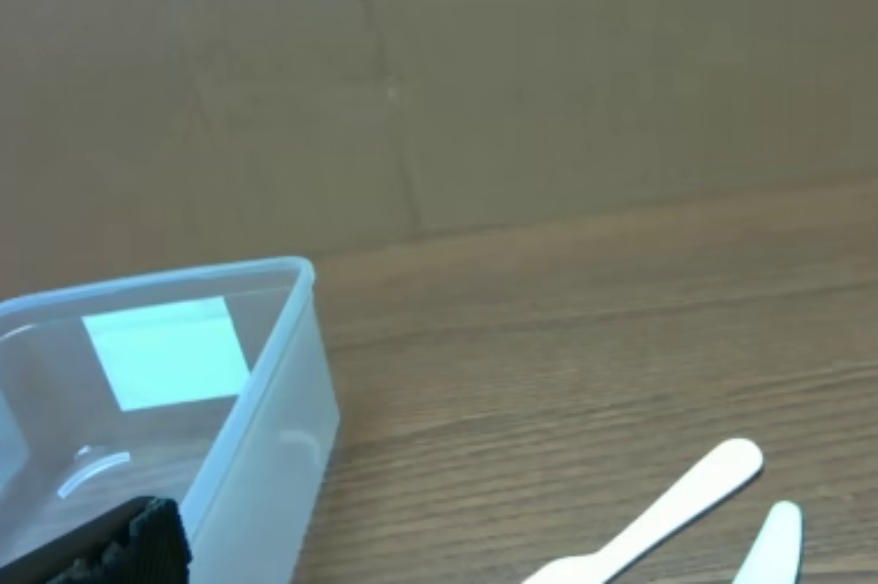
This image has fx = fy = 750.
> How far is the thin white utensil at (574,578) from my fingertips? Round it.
23 cm
